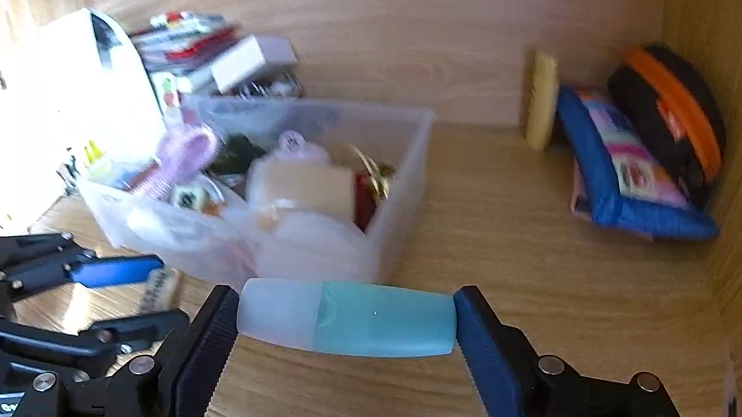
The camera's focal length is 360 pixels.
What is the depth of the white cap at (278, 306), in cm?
12.2
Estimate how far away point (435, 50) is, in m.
0.36
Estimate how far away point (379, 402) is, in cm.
17.1
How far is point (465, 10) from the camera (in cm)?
32.6
